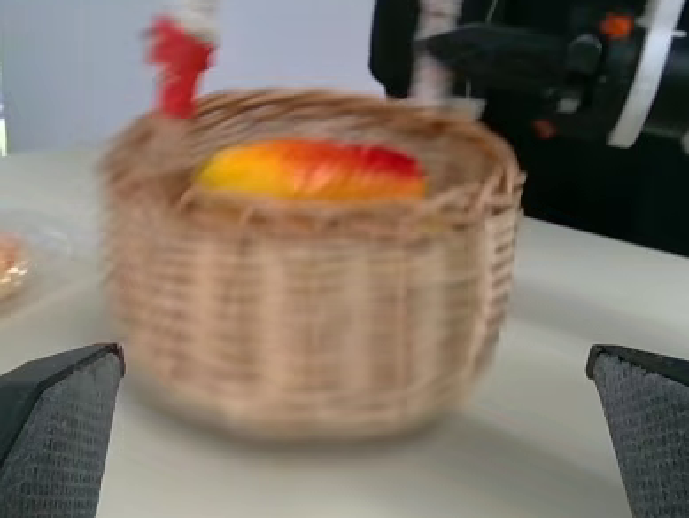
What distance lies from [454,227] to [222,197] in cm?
9.0

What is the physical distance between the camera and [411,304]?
0.277 meters

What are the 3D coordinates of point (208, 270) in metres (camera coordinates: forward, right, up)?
(0.276, -0.054, -0.005)

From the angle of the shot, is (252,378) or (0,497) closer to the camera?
(0,497)

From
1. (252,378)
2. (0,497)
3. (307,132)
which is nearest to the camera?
(0,497)

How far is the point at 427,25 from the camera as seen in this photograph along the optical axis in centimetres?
36.2

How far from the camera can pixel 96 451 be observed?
0.086m

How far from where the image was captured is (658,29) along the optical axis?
1.039 ft

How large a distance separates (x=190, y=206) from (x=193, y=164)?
0.076m

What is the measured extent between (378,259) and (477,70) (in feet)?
0.447

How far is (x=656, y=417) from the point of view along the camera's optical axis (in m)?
0.086

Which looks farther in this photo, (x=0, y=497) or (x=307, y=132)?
(x=307, y=132)

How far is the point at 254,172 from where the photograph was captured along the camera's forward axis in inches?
12.51

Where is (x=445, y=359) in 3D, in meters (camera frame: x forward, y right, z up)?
(0.301, 0.043, -0.043)

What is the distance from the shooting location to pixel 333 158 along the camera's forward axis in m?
0.334

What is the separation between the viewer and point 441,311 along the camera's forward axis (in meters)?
0.286

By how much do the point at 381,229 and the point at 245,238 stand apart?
0.051 meters

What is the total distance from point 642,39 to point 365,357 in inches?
7.23

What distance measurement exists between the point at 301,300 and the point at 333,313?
1.4 cm

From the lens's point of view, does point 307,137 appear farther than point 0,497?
Yes

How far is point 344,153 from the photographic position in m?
0.339

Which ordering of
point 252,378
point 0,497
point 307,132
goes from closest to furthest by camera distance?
point 0,497 → point 252,378 → point 307,132

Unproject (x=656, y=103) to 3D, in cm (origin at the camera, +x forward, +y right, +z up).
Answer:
(32.3, 13.7, 6.8)
